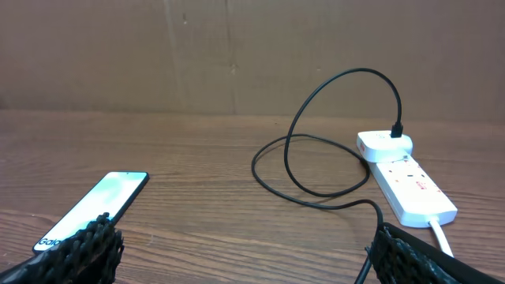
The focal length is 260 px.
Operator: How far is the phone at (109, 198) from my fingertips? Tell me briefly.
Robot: Around 348 mm, I'd say.
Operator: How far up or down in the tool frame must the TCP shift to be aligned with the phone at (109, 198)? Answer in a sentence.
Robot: Go 159 mm down.
